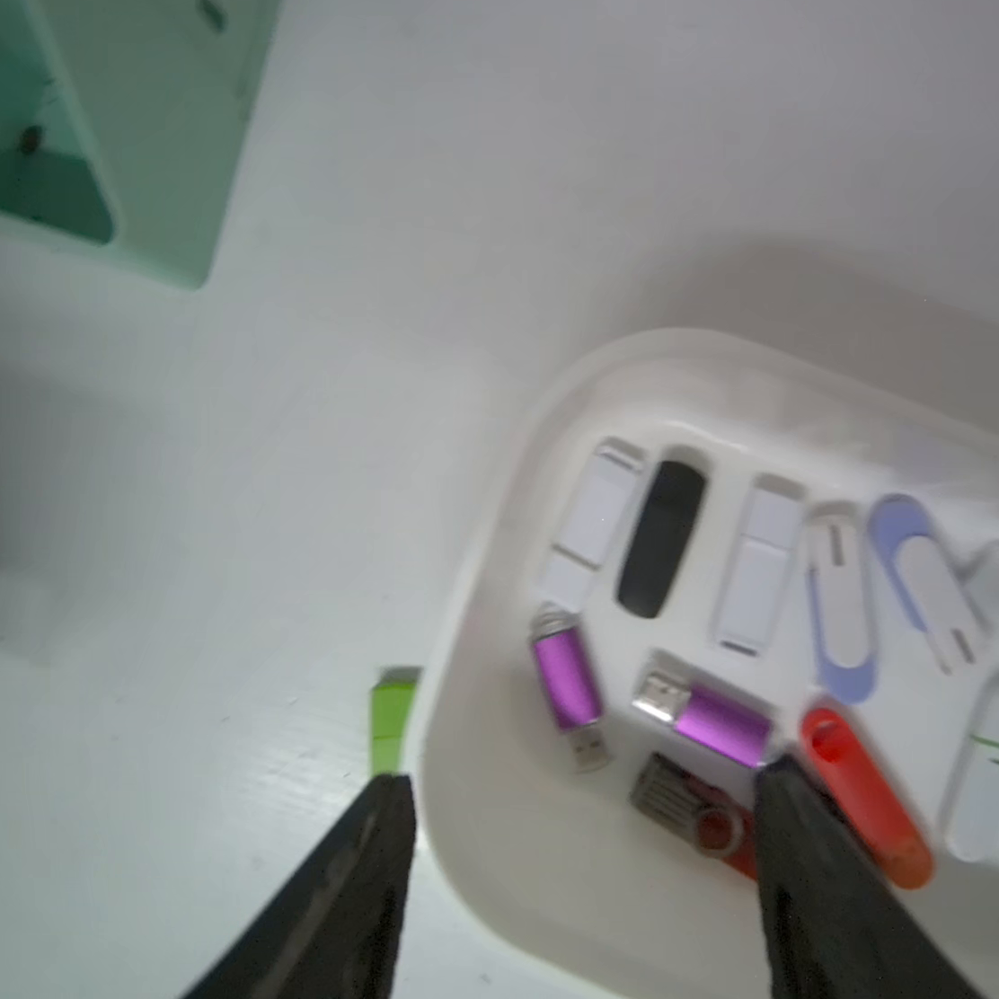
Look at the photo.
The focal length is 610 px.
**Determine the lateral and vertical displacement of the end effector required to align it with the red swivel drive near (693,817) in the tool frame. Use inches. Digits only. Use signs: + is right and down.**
[1.7, 4.2]

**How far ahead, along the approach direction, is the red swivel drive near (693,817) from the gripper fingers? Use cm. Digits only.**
7.5

